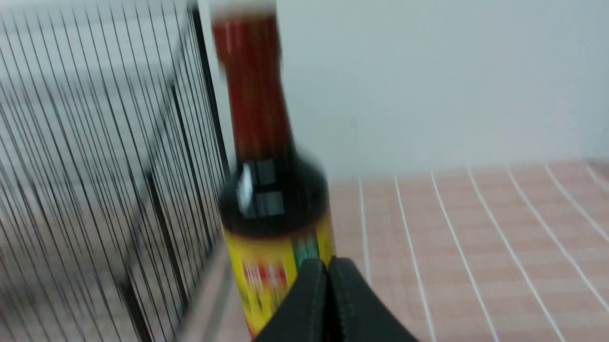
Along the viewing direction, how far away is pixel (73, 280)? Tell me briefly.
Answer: 46.0 cm from the camera.
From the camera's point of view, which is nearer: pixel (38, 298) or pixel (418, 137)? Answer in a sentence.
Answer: Pixel (38, 298) is the nearer one.
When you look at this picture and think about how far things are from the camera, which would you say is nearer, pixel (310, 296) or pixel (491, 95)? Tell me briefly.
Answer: Pixel (310, 296).
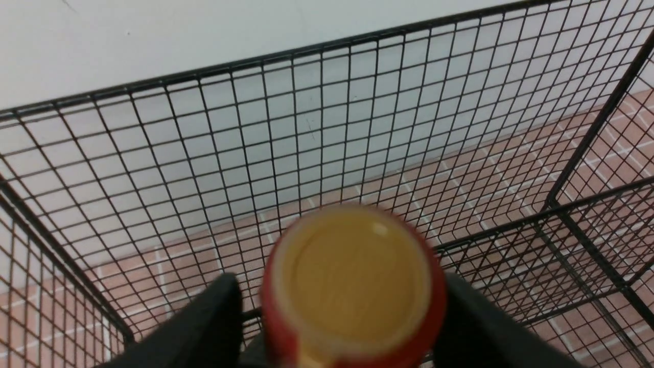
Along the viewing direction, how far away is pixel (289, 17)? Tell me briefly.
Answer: 28.5 cm from the camera.
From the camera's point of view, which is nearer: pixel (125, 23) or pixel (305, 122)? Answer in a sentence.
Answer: Pixel (125, 23) is the nearer one.
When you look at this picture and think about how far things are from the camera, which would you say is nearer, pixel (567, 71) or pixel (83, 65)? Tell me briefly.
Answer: Pixel (83, 65).
